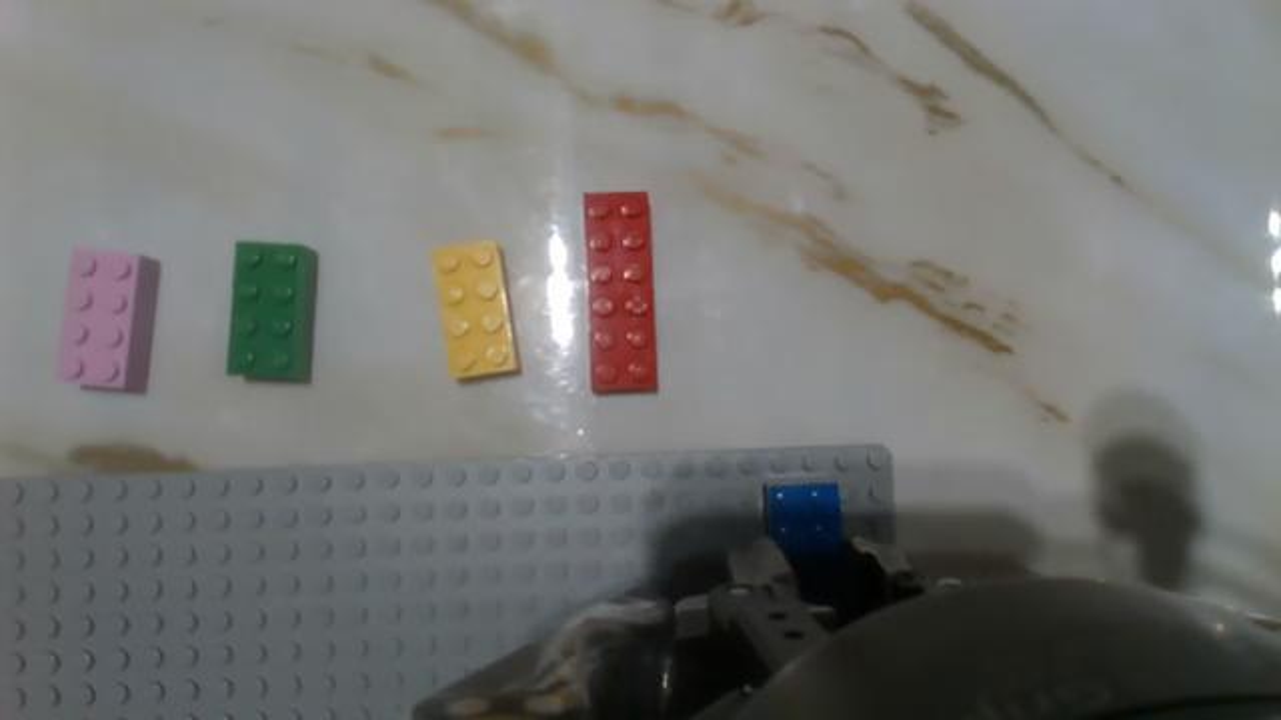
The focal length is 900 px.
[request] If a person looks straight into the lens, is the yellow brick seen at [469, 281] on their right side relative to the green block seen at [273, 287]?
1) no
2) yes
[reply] 1)
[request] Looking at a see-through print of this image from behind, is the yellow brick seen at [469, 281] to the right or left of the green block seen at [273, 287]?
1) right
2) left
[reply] 2)
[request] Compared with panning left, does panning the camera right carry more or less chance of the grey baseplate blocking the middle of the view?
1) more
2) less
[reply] 2)
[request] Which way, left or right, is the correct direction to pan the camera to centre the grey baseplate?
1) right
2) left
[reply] 2)
